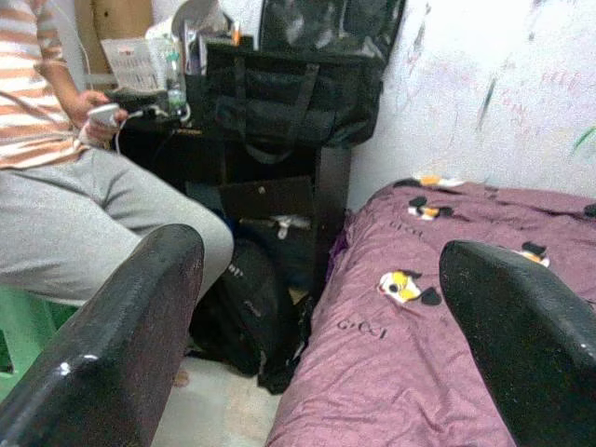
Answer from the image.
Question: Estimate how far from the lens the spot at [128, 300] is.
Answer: 6.5 cm

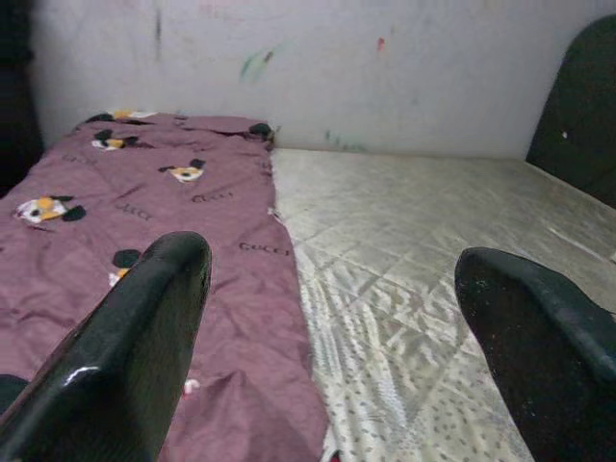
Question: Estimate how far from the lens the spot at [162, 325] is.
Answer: 7.1 cm

